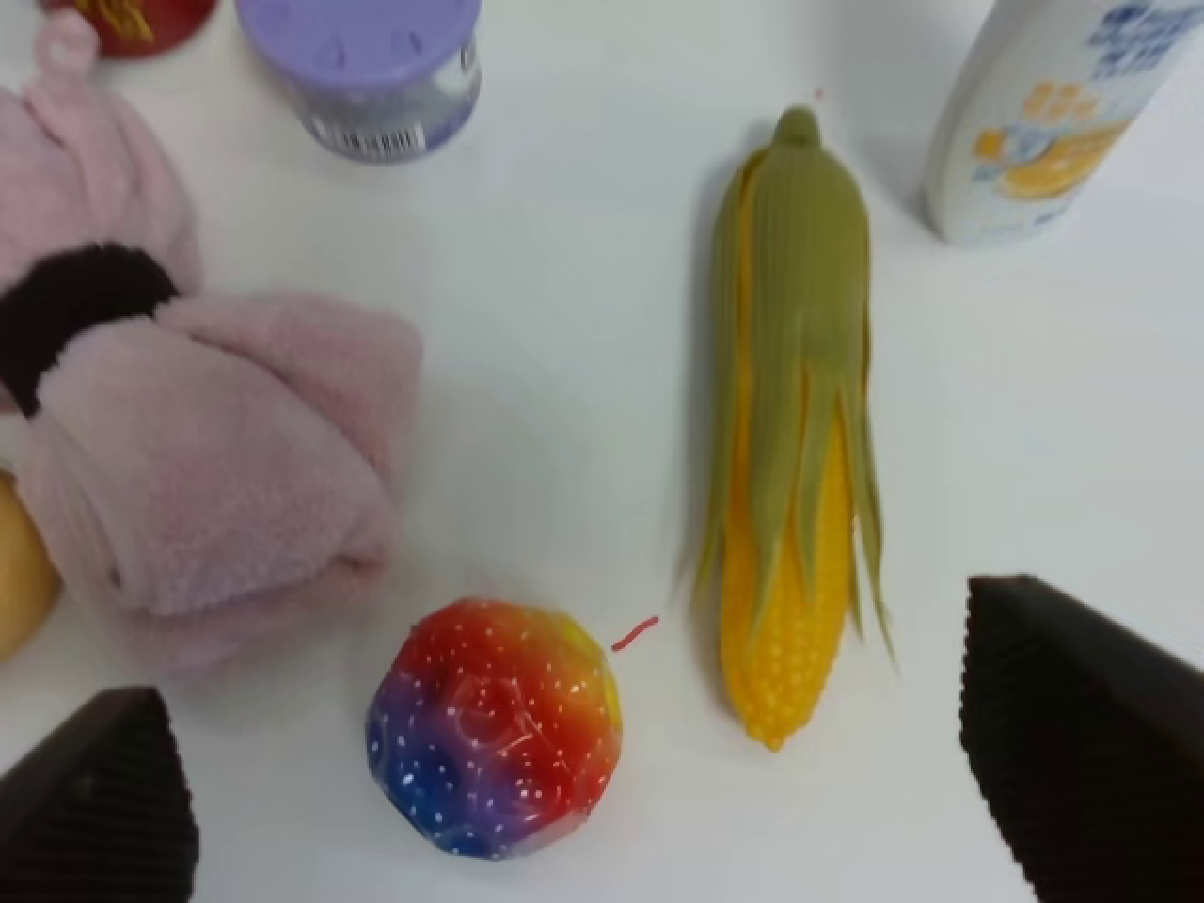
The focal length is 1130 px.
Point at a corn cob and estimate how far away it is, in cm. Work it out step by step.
Pixel: (792, 471)
Opposite edges: (770, 146), (799, 727)
Size in the image = sqrt((799 - 770)**2 + (727 - 146)**2) = 582 px
True size ~ 16.9 cm
Depth = focal length * true size / size in the image = 1130 * 16.9 / 582 = 32.8 cm
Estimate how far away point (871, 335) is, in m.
0.364
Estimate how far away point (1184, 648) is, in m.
0.329
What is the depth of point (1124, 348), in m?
0.362
